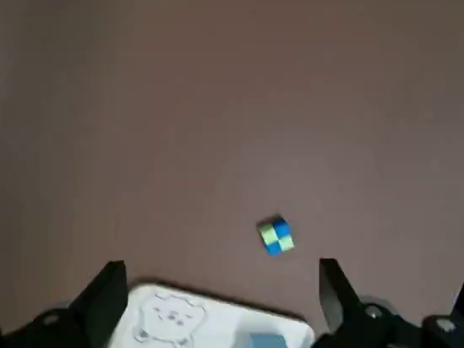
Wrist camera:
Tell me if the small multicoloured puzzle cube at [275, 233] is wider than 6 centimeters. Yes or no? no
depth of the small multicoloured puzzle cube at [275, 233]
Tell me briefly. About 48.4 centimeters from the camera.
